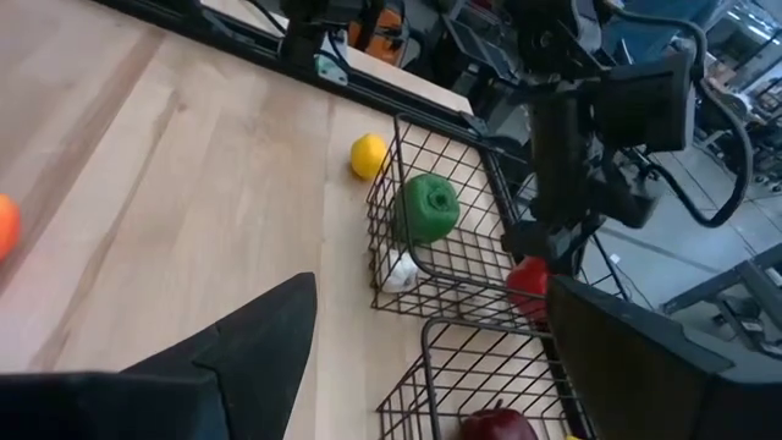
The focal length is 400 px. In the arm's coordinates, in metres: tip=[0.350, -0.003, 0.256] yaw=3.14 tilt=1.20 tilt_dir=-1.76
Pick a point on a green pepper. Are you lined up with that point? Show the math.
Green pepper: pixel (428, 190)
Going straight down, the gripper lands: below the picture
Error right in the picture ≈ 0.118 m
Error up in the picture ≈ 0.299 m
Picture right, in the arm's axes = (cos(yaw), sin(yaw)) = (cos(3.14), sin(3.14)) = (-1.000, 0.002)
Picture up, in the arm's axes = (-sin(yaw), cos(yaw)) = (-0.002, -1.000)
Move = error right × picture right + error up × picture up = 0.118 × (-1.000, 0.002) + 0.299 × (-0.002, -1.000) = (-0.119, -0.299) m
New position = tip + move = (0.350, -0.003) + (-0.119, -0.299) = (0.231, -0.302) m
Length of the move = √((-0.119)² + (-0.299)²) = 0.322 m
Lined up (within 0.02 m)? 0.322 ≥ 0.02, so no
